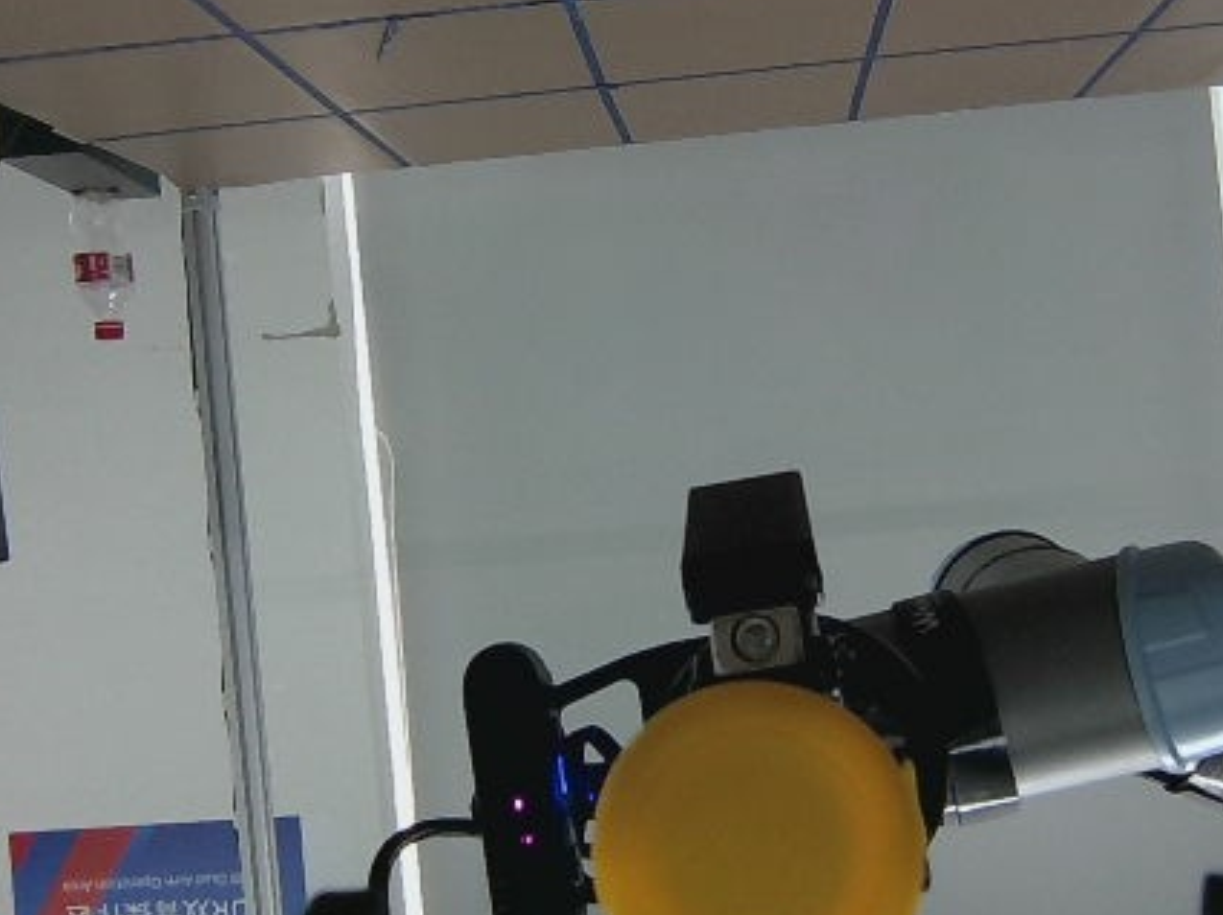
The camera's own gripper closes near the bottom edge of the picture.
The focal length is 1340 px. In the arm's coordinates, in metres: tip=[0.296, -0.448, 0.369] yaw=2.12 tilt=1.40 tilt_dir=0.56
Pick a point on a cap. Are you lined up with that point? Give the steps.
Cap: pixel (761, 858)
Spot straight below the gripper: above the picture
Gap right in the picture: about -0.001 m
Gap up in the picture: about -0.048 m
Picture right, in the arm's axes = (cos(yaw), sin(yaw)) = (cos(2.12), sin(2.12)) = (-0.522, 0.853)
Picture up, in the arm's axes = (-sin(yaw), cos(yaw)) = (-0.853, -0.522)
Move = gap right * picture right + gap up * picture up = -0.001 * (-0.522, 0.853) + (-0.048) * (-0.853, -0.522) = (0.041, 0.024) m
Target = tip + move = (0.296, -0.448) + (0.041, 0.024) = (0.337, -0.424) m
Distance to move = sqrt(0.041^2 + 0.024^2) = 0.048 m
Lined up (within 0.02 m)? 0.048 >= 0.02, so no
